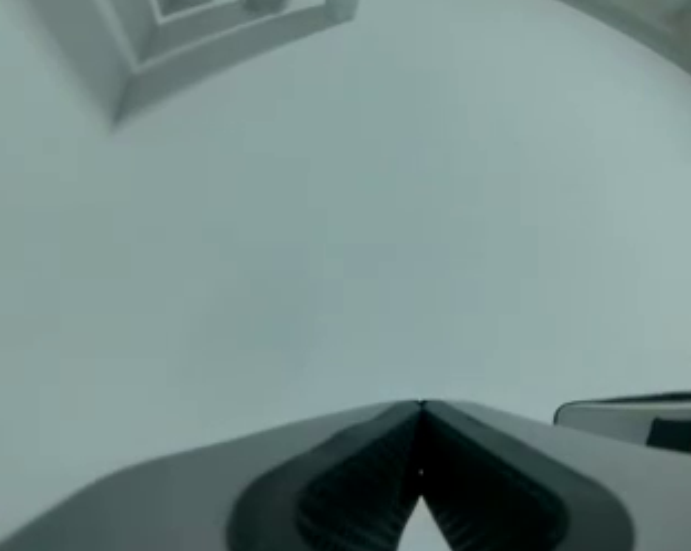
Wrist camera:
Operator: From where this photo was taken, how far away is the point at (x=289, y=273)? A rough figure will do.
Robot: about 62 centimeters
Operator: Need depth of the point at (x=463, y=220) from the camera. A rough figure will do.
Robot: about 69 centimeters
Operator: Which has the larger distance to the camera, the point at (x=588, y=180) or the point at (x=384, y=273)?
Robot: the point at (x=588, y=180)
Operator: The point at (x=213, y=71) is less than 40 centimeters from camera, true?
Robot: no
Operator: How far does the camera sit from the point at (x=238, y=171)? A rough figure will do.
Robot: about 65 centimeters
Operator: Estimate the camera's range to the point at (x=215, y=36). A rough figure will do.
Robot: about 71 centimeters
